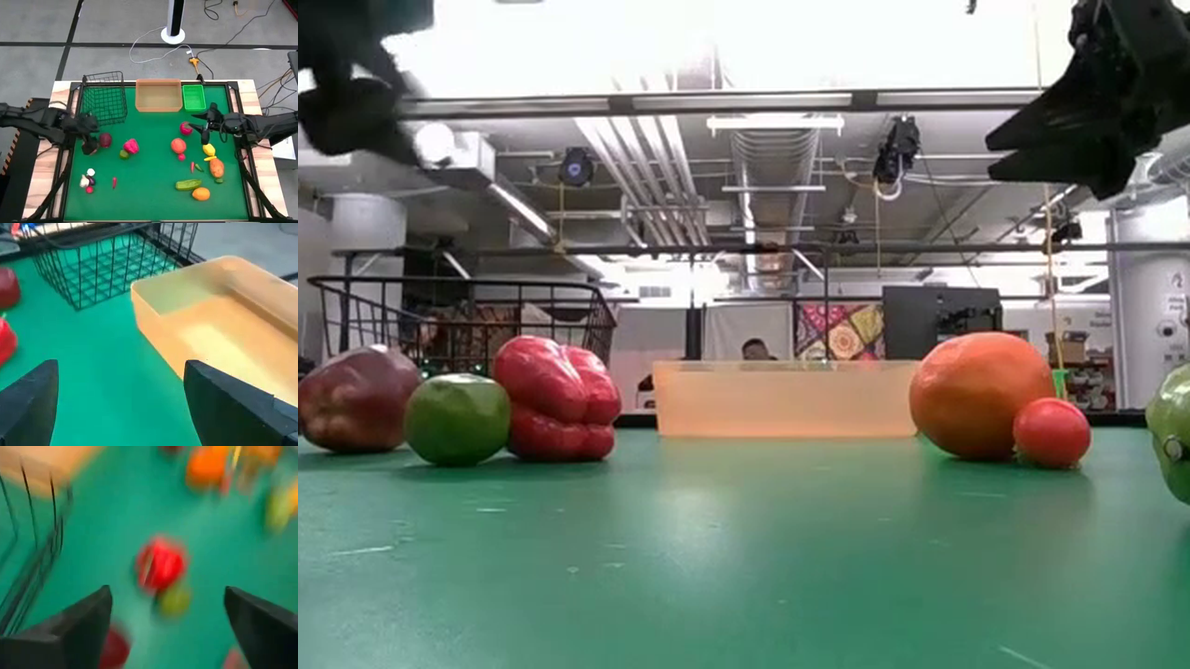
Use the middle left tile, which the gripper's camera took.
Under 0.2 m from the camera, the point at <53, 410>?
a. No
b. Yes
b
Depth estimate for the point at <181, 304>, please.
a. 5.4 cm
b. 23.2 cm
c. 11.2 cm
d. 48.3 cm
d
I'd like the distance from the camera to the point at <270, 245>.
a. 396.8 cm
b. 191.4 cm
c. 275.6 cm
c
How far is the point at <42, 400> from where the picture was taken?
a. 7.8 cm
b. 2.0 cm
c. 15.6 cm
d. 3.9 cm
a
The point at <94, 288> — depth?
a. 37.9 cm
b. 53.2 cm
b
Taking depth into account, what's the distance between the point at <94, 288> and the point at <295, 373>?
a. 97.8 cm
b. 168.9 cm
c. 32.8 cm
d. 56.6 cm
c
